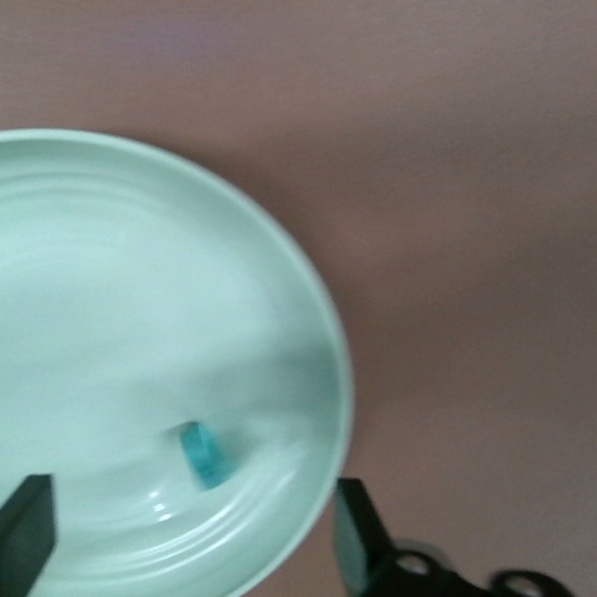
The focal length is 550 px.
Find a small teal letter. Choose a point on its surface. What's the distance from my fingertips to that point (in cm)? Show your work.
Where the fingertips would meet: pixel (198, 496), depth ~ 16.4 cm
Small teal letter: pixel (202, 455), depth ~ 21.3 cm
Forward = object depth - fingertip depth = 21.3 - 16.4 = 4.9 cm
Right of the fingertips ~ -0.2 cm
Down from the fingertips ~ 0.2 cm
Total distance = sqrt(forward**2 + right**2 + down**2) = sqrt(4.9**2 + (-0.2)**2 + 0.2**2) = 4.9 cm
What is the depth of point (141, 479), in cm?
22.2
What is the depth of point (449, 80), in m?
0.189
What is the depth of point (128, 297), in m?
0.199
